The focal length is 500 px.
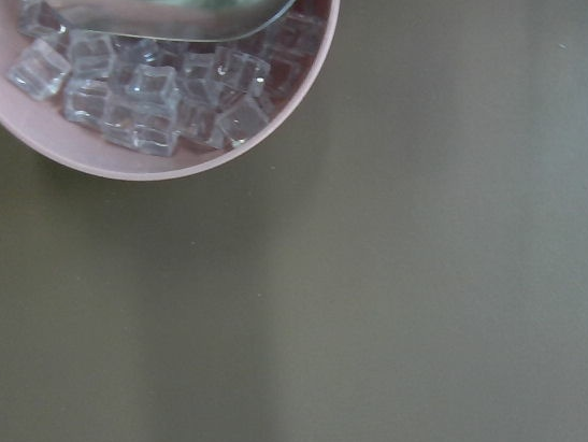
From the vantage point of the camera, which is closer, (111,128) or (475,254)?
(111,128)

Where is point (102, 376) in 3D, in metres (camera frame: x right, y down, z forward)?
(-0.133, 0.109, 0.353)

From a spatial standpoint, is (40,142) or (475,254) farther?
(475,254)

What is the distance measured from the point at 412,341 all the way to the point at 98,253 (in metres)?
0.23

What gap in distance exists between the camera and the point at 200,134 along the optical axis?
294mm

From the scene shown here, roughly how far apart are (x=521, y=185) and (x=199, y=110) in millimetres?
219

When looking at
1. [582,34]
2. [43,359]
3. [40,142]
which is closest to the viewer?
[40,142]

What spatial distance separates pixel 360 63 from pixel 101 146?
0.576ft

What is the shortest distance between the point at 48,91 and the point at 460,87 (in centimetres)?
25.7

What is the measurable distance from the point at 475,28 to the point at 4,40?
0.952 ft

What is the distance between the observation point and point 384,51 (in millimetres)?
336

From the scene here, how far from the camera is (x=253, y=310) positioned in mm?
346

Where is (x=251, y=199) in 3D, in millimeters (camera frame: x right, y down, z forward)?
(-30, -15, 344)

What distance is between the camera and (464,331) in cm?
34.0

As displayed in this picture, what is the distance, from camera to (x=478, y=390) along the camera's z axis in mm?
340

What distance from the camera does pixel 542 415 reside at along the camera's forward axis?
339mm

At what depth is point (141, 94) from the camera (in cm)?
28.9

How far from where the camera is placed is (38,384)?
14.00 inches

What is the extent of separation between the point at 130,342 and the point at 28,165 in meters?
0.14

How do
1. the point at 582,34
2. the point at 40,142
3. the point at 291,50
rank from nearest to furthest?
the point at 40,142 < the point at 291,50 < the point at 582,34

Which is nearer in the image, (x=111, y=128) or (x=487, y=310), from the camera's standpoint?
(x=111, y=128)

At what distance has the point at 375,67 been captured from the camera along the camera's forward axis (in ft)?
1.10

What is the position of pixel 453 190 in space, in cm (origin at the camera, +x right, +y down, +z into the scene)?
(10.9, -2.1, 33.7)
